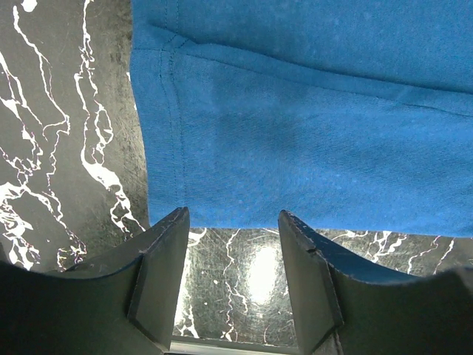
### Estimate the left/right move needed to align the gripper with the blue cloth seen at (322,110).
0.05 metres to the right, approximately.

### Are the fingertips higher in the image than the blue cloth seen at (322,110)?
No.

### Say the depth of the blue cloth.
0.17 metres.

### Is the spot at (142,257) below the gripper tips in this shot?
Yes.

